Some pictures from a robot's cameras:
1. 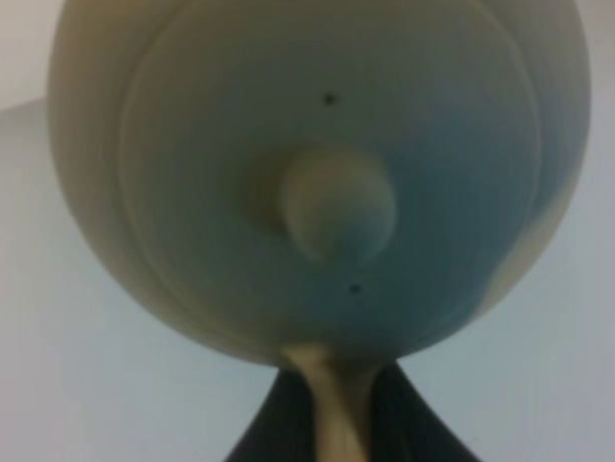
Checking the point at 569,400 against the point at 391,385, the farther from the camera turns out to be the point at 569,400.
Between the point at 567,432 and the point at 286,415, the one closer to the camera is the point at 286,415.
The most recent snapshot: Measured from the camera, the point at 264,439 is 3.5 in away.
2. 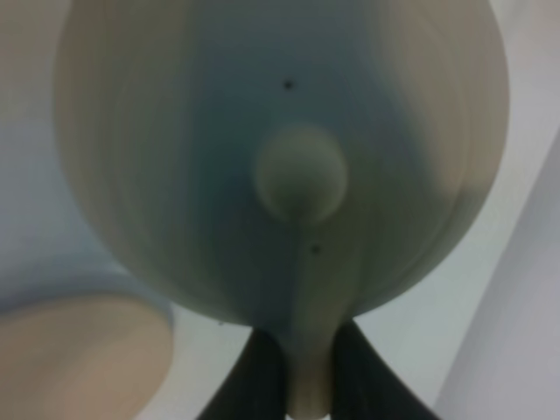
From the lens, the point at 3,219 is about 6.7 in away.
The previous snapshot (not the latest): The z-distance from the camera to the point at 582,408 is 10.3 in.
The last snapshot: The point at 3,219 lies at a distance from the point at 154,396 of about 5.9 in.
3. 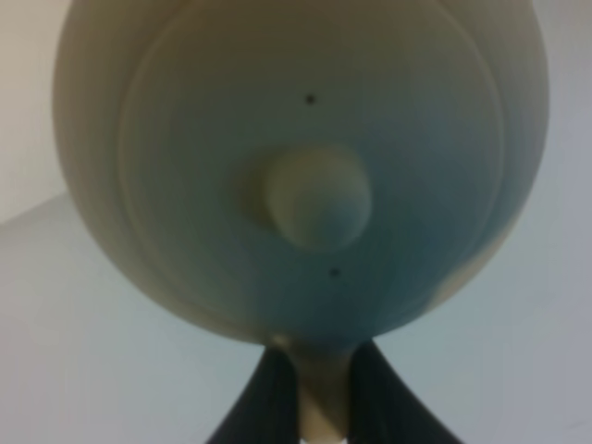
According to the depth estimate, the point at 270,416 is 3.4 in from the camera.
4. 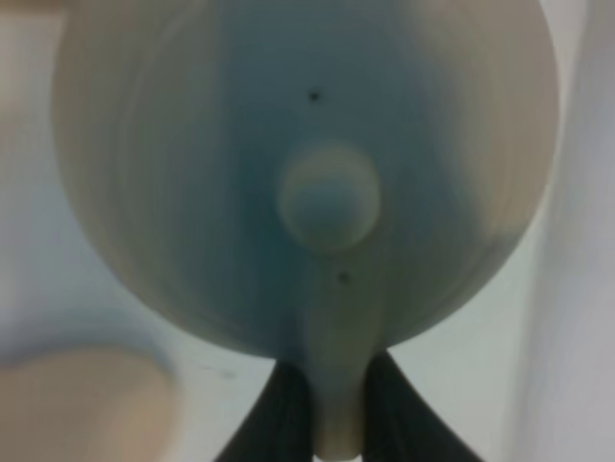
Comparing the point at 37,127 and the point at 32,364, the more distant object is the point at 32,364.
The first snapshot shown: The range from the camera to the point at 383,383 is 4.1 in.
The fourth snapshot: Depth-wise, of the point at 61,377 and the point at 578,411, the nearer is the point at 61,377.
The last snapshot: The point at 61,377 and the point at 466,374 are 14.7 in apart.
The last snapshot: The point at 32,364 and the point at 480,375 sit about 16.5 in from each other.
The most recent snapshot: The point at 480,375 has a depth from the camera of 21.7 in.
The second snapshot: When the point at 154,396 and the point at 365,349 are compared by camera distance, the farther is the point at 154,396.
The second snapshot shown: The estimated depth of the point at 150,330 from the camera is 9.8 in.
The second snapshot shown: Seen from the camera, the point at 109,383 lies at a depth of 10.0 in.
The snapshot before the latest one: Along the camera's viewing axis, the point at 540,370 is 13.5 in out.
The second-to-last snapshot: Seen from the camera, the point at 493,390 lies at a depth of 13.9 in.
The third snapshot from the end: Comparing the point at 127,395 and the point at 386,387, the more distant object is the point at 127,395.
